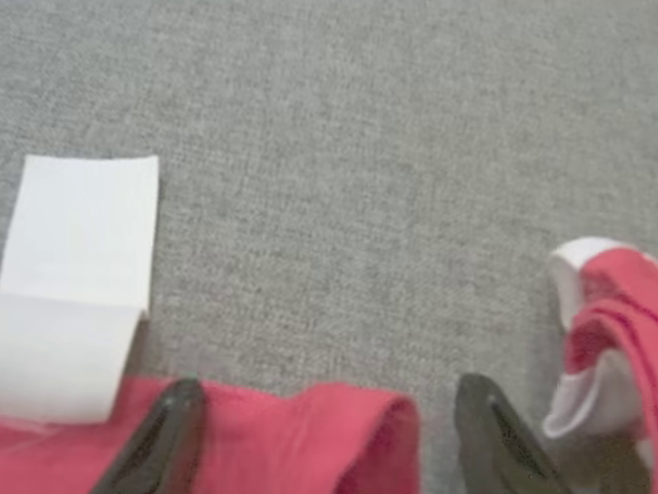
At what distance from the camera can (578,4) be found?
19.9 cm

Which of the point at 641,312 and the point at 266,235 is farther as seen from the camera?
the point at 266,235

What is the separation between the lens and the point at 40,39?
14.6cm

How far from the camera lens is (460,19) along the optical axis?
0.179 meters

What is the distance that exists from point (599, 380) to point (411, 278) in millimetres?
41

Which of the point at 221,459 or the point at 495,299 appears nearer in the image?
the point at 221,459

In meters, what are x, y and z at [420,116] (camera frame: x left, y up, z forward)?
(-0.021, 0.030, 0.150)

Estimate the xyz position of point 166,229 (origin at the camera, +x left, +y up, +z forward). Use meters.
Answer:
(0.031, 0.003, 0.120)

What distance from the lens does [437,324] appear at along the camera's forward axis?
11.6 cm

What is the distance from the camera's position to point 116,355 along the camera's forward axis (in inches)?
3.59

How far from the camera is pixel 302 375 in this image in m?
0.106

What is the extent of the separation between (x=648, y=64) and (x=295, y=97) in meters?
0.105

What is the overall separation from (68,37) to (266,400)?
100 millimetres

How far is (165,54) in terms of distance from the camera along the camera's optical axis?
14.9 cm

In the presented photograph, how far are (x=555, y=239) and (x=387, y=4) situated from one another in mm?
83

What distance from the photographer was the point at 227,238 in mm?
121
